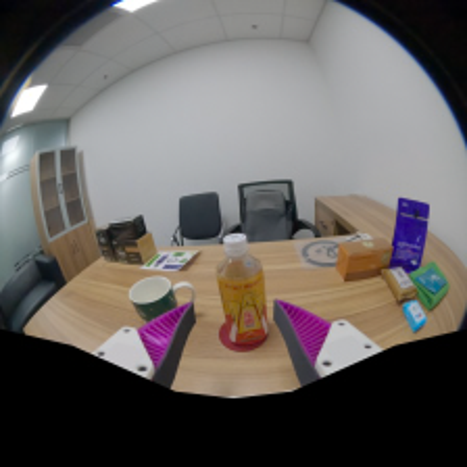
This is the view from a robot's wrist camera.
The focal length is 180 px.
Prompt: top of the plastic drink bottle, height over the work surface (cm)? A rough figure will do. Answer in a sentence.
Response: Its top is 19 centimeters up.

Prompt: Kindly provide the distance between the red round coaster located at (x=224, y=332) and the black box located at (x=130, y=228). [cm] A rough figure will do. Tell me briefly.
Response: About 47 centimeters apart.

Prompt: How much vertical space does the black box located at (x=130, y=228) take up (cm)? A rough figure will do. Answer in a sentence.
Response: Its top is 17 centimeters up.

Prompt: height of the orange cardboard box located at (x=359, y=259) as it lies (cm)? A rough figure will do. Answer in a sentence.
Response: I'd say 8 centimeters.

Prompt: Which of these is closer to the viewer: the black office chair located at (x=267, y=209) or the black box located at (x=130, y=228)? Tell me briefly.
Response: Closer: the black box

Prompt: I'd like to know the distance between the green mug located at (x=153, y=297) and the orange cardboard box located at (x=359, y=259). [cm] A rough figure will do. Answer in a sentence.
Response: My estimate is 47 centimeters.

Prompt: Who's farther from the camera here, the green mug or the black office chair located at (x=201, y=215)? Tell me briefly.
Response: the black office chair

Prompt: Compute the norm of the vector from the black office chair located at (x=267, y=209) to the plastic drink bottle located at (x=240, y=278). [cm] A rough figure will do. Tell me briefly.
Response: Somewhere around 102 centimeters.

